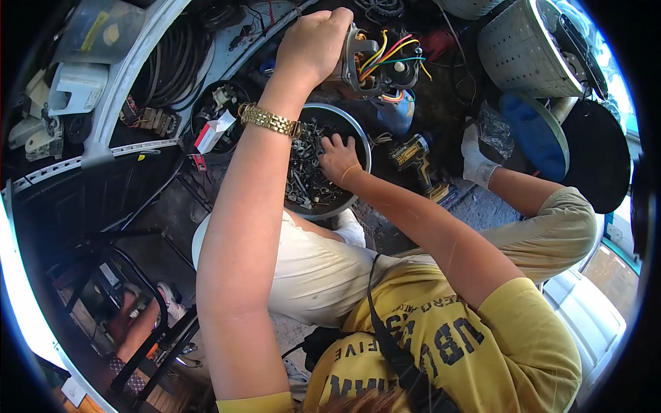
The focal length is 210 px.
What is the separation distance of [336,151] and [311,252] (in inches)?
10.05

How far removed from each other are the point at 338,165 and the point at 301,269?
0.25 m

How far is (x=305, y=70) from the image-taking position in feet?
0.49

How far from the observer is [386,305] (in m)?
0.29

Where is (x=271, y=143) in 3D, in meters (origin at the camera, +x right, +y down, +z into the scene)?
(-0.041, -0.051, 0.160)

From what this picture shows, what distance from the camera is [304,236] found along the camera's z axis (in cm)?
28.5

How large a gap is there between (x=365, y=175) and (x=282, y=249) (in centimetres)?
23.5

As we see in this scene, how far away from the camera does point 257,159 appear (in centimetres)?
15.9

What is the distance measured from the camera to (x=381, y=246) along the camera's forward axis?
680 millimetres

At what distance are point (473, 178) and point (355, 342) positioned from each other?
0.49 meters

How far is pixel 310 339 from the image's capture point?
0.40 meters

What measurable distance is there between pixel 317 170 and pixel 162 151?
0.54 meters

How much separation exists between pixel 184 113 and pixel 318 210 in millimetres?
550

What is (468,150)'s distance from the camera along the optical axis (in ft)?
1.53

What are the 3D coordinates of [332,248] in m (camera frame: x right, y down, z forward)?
(0.015, 0.064, 0.325)

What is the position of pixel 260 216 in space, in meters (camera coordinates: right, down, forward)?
(-0.051, 0.008, 0.171)

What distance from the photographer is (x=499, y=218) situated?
1.908 feet

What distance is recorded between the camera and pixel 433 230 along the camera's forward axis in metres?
0.28
